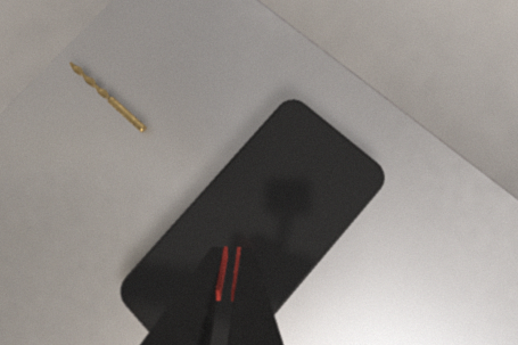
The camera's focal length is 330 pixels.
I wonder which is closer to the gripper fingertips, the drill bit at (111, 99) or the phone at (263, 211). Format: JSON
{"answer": "phone"}

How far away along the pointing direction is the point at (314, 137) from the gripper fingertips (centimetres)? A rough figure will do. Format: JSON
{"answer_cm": 5}

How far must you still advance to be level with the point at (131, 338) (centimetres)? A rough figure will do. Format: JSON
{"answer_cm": 1}

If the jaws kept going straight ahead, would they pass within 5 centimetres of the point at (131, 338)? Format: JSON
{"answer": false}

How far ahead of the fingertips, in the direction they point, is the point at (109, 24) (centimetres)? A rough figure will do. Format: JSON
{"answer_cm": 10}

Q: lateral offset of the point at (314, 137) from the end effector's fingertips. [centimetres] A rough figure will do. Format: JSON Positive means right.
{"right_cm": 4}

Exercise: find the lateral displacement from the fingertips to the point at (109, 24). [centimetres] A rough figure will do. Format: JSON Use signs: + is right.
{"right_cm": -9}

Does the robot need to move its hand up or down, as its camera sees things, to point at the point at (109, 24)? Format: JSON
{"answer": "up"}

